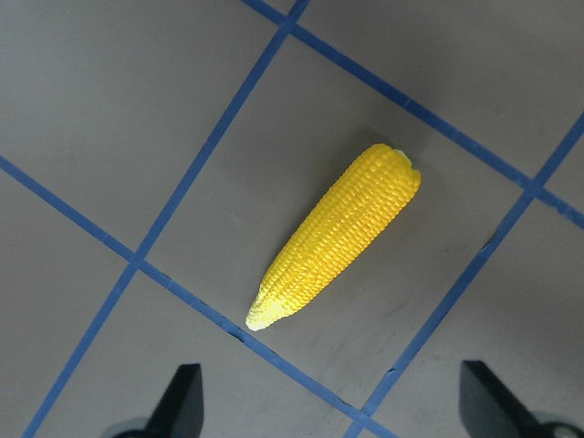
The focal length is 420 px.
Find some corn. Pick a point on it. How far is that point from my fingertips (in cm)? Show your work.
Where the fingertips would meet: at (327, 372), depth ≈ 16.0 cm
Corn: at (380, 182), depth ≈ 30.1 cm
Ahead = object depth - fingertip depth = 30.1 - 16.0 = 14.1 cm
Right of the fingertips ≈ 4.8 cm
Down from the fingertips ≈ -8.4 cm
Distance = √(ahead² + right² + down²) = √(14.1² + 4.8² + (-8.4)²) = 17.1 cm
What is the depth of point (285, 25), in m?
0.345
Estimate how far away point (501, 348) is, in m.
0.345
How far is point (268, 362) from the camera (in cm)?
36.7
